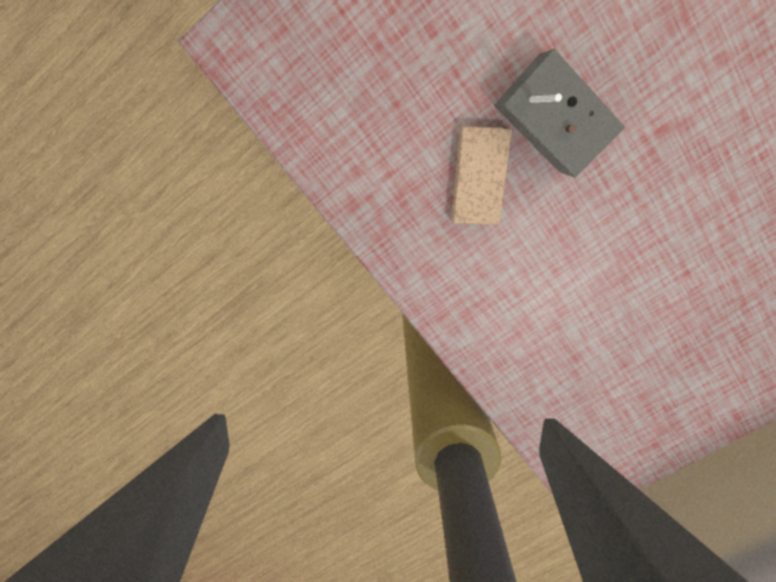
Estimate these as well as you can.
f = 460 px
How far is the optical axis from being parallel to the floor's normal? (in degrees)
21
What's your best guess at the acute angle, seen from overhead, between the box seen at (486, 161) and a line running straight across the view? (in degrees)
87
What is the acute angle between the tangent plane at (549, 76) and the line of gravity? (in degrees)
90
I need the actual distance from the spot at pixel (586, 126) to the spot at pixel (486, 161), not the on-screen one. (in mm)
76
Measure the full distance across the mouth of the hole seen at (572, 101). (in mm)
8
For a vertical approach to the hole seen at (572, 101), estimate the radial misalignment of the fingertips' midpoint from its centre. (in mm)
159
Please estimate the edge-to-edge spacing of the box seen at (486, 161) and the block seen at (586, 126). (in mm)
4
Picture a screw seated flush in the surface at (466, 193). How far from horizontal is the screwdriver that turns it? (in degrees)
90
